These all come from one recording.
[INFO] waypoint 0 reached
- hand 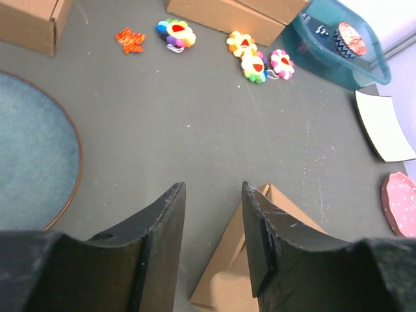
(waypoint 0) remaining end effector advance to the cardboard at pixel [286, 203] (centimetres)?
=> 10.9 cm
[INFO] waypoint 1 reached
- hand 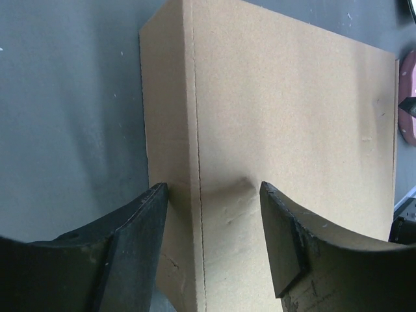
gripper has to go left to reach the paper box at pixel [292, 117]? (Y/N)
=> N
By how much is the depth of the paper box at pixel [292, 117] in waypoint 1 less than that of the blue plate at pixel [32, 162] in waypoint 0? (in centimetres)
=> 10.7 cm
